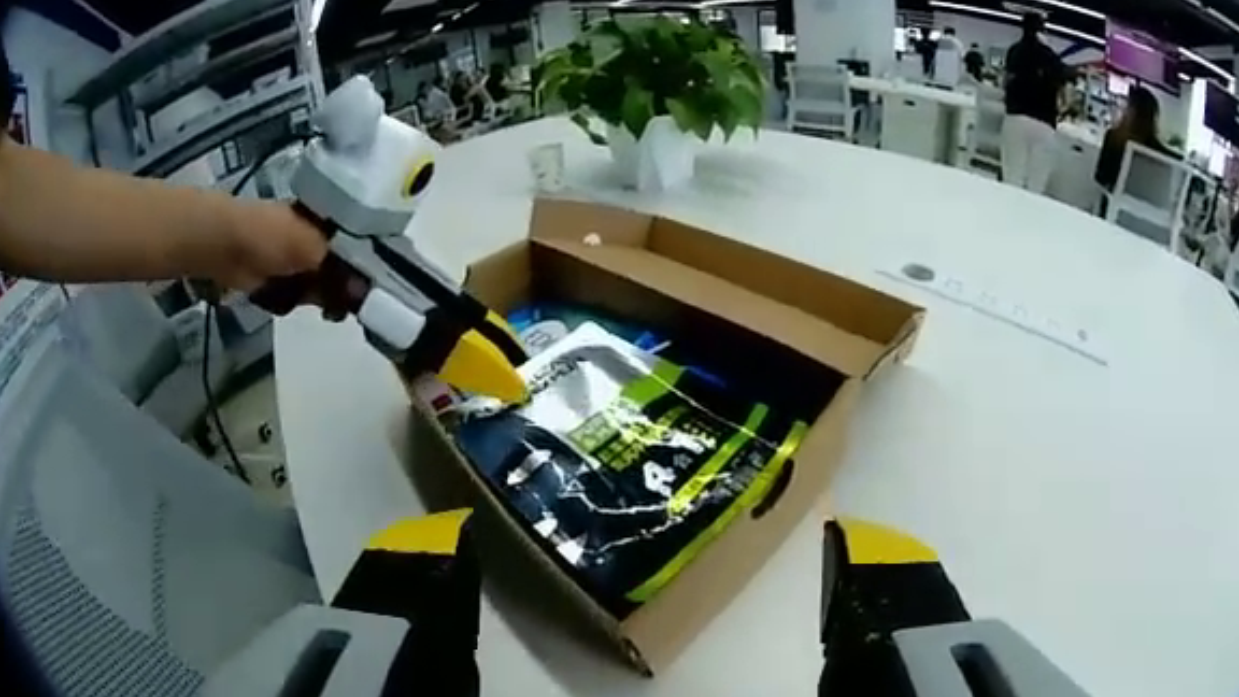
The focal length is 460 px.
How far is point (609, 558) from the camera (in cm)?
15.5
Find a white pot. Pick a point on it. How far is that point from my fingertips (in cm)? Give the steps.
Where the fingertips would meet: at (685, 493), depth ≈ 12.8 cm
White pot: at (654, 162), depth ≈ 70.7 cm
Forward = object depth − fingertip depth = 70.7 − 12.8 = 57.9 cm
Right of the fingertips ≈ 0.1 cm
Down from the fingertips ≈ -29.0 cm
Total distance = √(forward² + right² + down²) = √(57.9² + 0.1² + (-29.0)²) = 64.8 cm
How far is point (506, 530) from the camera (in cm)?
23.9
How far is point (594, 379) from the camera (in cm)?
24.8
